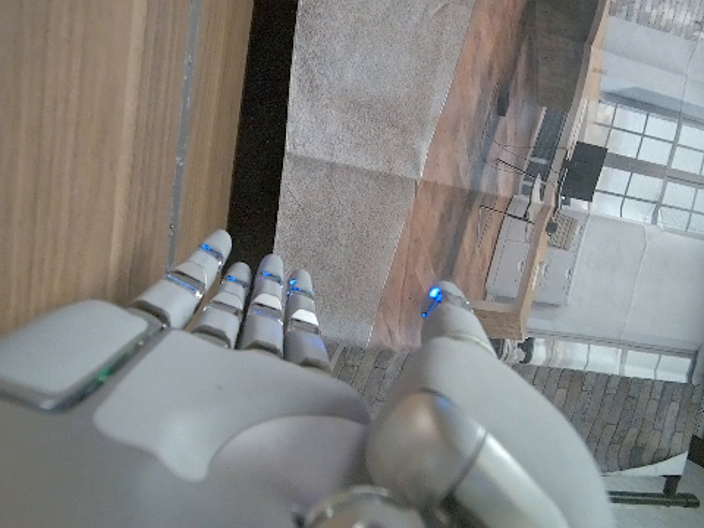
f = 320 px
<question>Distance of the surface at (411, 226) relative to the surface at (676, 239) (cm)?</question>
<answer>45.9 cm</answer>
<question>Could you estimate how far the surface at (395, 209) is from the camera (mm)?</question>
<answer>473 mm</answer>
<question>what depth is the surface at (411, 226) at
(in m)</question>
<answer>0.482 m</answer>
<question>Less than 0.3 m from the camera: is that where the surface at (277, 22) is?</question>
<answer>no</answer>
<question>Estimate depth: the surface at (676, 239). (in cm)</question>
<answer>58.7 cm</answer>
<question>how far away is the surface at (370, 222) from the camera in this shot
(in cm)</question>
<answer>46.7 cm</answer>
